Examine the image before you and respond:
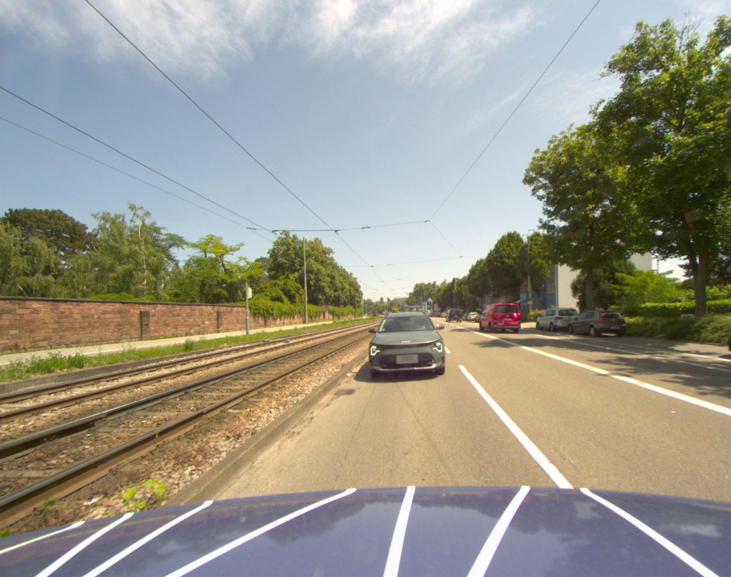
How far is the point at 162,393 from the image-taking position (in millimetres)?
7984

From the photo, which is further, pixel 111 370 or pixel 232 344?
pixel 232 344

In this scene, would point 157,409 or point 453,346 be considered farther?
point 453,346

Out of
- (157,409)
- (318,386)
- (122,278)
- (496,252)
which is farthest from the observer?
(496,252)

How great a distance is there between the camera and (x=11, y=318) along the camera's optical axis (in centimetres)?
1401

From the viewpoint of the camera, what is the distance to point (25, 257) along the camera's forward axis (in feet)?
143

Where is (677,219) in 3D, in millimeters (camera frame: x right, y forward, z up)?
(13181, 12827, 2957)

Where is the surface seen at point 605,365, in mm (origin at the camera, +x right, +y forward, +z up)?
(6679, 8381, -2127)

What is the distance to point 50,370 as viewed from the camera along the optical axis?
937 centimetres

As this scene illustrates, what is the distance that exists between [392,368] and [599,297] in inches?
1122

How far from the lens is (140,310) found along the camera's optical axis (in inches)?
771

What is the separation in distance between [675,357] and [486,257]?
55526mm

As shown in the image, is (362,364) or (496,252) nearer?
(362,364)

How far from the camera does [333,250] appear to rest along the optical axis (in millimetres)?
77235

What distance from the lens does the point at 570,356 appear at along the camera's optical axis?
33.8ft

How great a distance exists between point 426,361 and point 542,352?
20.4ft

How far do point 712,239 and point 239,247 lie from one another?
2198 inches

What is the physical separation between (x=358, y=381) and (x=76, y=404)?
17.5ft

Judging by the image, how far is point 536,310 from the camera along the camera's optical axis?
38.9 metres

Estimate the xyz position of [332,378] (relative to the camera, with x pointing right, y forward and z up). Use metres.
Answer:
(-0.76, 8.52, -2.29)

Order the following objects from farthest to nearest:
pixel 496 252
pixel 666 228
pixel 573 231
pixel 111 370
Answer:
pixel 496 252, pixel 573 231, pixel 666 228, pixel 111 370

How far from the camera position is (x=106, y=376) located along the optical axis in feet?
33.6

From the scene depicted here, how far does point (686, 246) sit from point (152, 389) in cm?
2018
